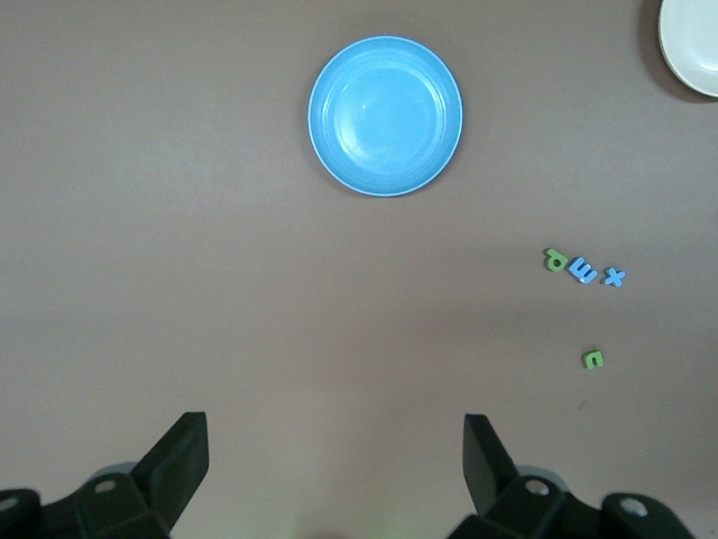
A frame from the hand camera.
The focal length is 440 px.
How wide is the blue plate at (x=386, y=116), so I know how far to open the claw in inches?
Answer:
around 7.9 inches
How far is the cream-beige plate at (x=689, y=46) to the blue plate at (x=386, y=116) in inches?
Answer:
around 15.6 inches
